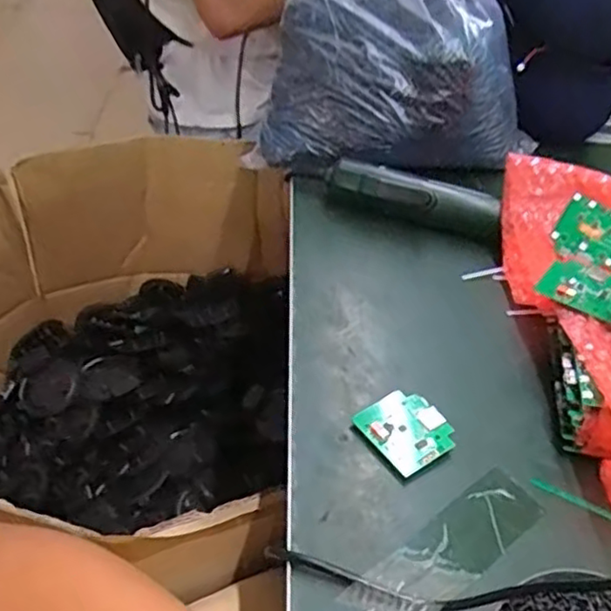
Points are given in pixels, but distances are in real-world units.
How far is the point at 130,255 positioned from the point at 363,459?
77.0 centimetres

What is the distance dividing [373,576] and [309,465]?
91 millimetres

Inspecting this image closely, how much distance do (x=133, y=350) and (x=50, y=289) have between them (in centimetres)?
15.7

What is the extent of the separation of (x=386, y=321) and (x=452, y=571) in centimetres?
22.5

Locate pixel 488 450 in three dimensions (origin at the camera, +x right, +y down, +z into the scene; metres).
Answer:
(0.127, 0.100, 0.451)

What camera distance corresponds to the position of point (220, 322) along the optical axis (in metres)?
1.079

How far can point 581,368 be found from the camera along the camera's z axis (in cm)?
43.9

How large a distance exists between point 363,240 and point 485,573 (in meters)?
0.334

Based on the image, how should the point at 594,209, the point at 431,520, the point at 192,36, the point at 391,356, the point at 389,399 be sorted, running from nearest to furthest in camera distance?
the point at 431,520
the point at 389,399
the point at 391,356
the point at 594,209
the point at 192,36

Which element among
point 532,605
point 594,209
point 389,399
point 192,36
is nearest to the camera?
point 532,605

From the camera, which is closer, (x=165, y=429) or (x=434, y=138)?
(x=434, y=138)

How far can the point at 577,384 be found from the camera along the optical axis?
43.5 centimetres

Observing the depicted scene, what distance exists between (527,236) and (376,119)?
0.190 m

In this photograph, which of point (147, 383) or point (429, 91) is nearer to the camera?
point (429, 91)

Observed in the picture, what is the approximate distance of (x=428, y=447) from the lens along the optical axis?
44.1cm

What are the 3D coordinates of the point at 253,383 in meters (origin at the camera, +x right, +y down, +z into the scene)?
(-0.080, 0.124, 1.051)

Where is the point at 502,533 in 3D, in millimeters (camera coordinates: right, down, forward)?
(123, 142, 401)

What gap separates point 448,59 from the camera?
0.640 metres

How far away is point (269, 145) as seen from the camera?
716mm

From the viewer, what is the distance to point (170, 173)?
1.051 metres

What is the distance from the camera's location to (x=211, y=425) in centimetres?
103.9

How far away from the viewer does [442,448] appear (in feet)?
1.452

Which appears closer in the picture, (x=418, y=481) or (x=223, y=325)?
(x=418, y=481)
